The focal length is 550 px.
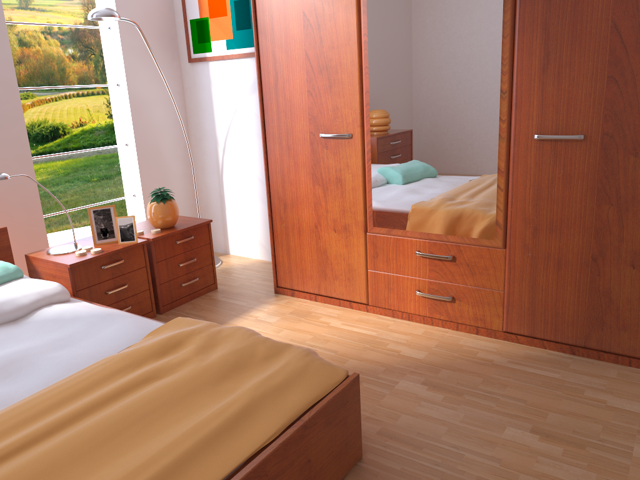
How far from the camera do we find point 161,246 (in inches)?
116

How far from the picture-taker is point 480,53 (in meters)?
2.22

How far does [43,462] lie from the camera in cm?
129

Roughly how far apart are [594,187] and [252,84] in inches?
84.9

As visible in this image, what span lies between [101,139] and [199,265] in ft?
8.68

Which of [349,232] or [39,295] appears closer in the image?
[39,295]

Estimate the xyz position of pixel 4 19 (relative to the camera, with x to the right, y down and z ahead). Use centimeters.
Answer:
(-161, -112, 282)

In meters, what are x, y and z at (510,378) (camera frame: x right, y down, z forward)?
(0.75, 0.54, 2.17)

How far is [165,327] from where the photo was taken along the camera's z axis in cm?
199

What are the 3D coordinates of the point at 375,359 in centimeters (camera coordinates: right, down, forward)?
(24, 51, 238)

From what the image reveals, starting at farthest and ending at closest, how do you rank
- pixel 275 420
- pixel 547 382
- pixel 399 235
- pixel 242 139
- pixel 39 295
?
1. pixel 242 139
2. pixel 399 235
3. pixel 39 295
4. pixel 547 382
5. pixel 275 420

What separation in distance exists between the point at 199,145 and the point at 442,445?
277 cm

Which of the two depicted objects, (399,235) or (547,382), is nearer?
(547,382)

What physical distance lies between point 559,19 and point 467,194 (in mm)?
750

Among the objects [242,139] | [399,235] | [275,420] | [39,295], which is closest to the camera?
[275,420]

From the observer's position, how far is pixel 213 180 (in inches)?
153

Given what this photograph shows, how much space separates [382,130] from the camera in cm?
255

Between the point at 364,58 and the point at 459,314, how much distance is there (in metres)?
1.26

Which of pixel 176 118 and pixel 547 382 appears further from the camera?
pixel 176 118

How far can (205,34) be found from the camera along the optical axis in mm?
3587

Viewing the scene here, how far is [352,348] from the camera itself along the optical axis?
2488mm

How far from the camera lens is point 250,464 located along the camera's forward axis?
1310 mm

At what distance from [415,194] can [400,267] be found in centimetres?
38
